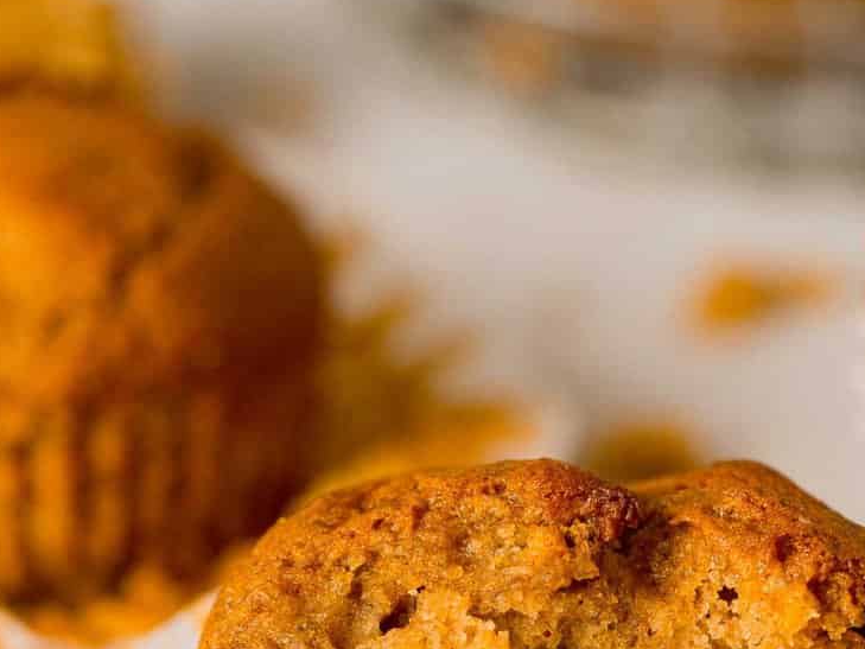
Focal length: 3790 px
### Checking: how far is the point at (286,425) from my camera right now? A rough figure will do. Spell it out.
thirty-seven centimetres

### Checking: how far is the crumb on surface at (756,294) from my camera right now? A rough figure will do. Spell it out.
forty-three centimetres

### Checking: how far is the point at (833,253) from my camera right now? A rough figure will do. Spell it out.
forty-five centimetres

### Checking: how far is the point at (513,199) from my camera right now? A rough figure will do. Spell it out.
forty-six centimetres

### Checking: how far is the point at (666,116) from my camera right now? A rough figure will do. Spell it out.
forty-seven centimetres

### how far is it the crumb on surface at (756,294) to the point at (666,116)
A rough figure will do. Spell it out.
five centimetres

